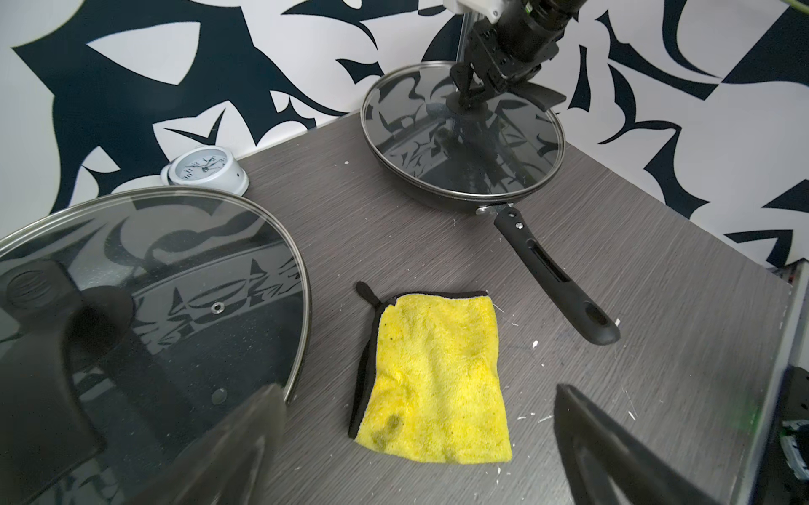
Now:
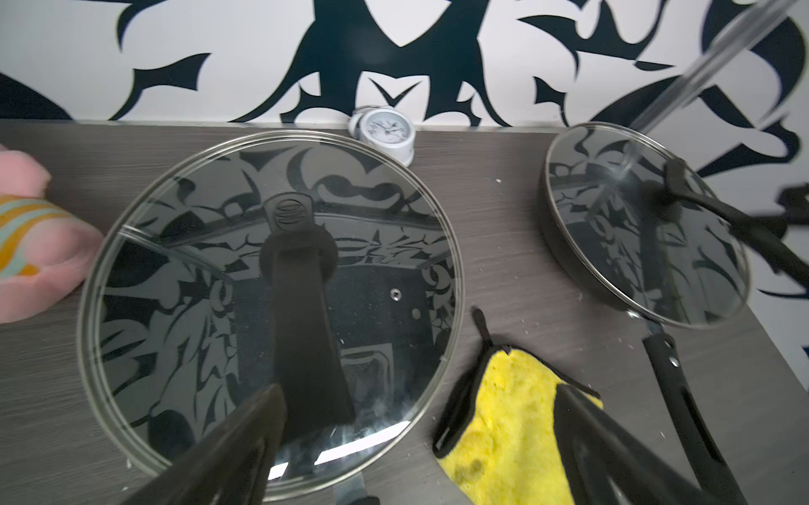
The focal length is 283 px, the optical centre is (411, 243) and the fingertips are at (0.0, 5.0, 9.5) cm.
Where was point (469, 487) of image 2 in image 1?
[393, 446]
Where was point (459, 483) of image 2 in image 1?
[383, 448]
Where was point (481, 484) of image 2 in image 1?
[405, 435]
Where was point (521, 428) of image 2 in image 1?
[428, 362]
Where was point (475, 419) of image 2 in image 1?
[379, 381]
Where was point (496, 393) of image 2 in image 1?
[396, 345]
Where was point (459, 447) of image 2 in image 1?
[367, 415]
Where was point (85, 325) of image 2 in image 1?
out of view
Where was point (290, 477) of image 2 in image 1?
out of view
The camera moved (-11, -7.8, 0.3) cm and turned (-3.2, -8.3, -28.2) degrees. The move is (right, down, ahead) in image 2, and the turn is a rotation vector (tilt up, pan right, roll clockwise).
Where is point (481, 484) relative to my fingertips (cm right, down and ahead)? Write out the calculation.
Same point in image 1: (405, 435)
Lens distortion: small
With the camera's turn undone = (405, 435) rotated by (3.2, 8.3, 28.2) degrees = (362, 396)
Disparity in x = 362 − 481 = -119 px
Pixels from centre = 362 − 411 = -49 px
Depth = (focal length × move right − pixels from centre × move ahead) ÷ disparity = (283 × (-11) − (-49) × 0.3) ÷ (-119) = (-3113 − (-14.7)) ÷ (-119) = -3098.3 ÷ (-119) = 26.0 cm
Right of the camera ≈ 6.4 cm
Down from the camera ≈ 20.8 cm
Offset = (right, down, depth) − fingertips = (6.4, 20.8, 26.0) − (0.0, 5.0, 9.5) = (6.4, 15.8, 16.5) cm
If I closed now, would that point be between the fingertips? no
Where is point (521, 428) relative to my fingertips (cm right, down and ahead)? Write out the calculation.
Same point in image 1: (428, 362)
Lens distortion: small
With the camera's turn undone = (428, 362) rotated by (3.2, 8.3, 28.2) degrees = (413, 349)
Disparity in x = 413 − 521 = -108 px
Pixels from centre = 413 − 411 = 2 px
Depth = (focal length × move right − pixels from centre × move ahead) ÷ disparity = (283 × (-11) − 2 × 0.3) ÷ (-108) = (-3113 − 0.6) ÷ (-108) = -3113.6 ÷ (-108) = 28.8 cm
Right of the camera ≈ 11.2 cm
Down from the camera ≈ 17.7 cm
Offset = (right, down, depth) − fingertips = (11.2, 17.7, 28.8) − (0.0, 5.0, 9.5) = (11.2, 12.7, 19.3) cm
If I closed now, would that point be between the fingertips? no
